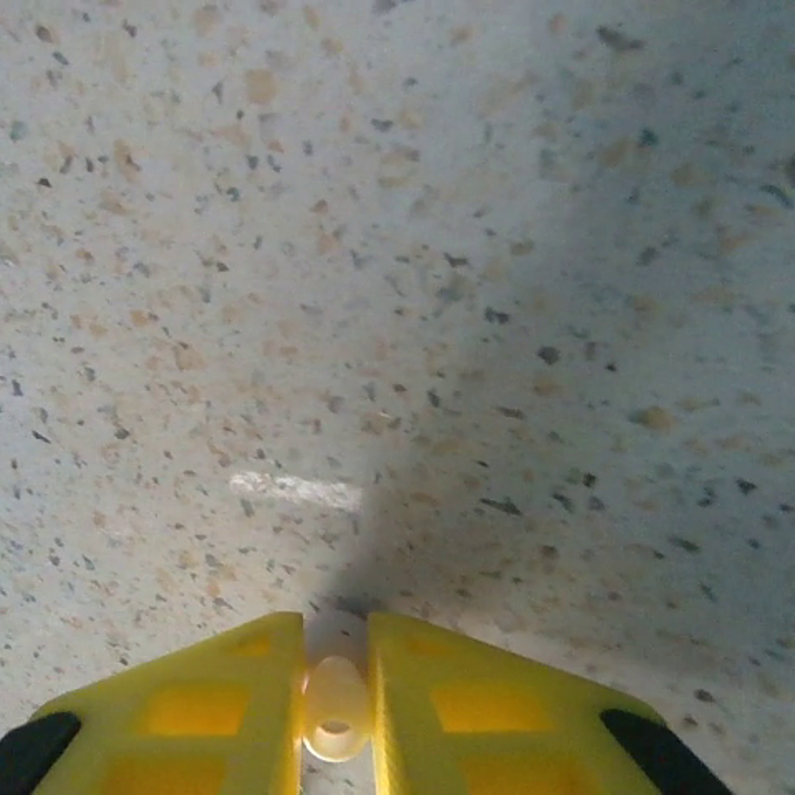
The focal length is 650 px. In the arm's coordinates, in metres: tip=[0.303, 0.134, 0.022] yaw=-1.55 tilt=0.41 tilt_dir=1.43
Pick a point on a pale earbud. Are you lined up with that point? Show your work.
Pale earbud: at (335, 713)
Where the gripper would land: (335, 644)
Offset right in the picture ≈ 0.003 m
Offset up in the picture ≈ -0.006 m
Picture right, in the arm's axes = (cos(yaw), sin(yaw)) = (cos(-1.55), sin(-1.55)) = (0.021, -1.000)
Picture up, in the arm's axes = (-sin(yaw), cos(yaw)) = (1.000, 0.021)
Move = offset right × picture right + offset up × picture up = 0.003 × (0.021, -1.000) + (-0.006) × (1.000, 0.021) = (-0.006, -0.003) m
New position = tip + move = (0.303, 0.134) + (-0.006, -0.003) = (0.297, 0.131) m
Distance to move = √((-0.006)² + (-0.003)²) = 0.007 m
Lined up (within 0.02 m)? 0.007 < 0.02, so yes
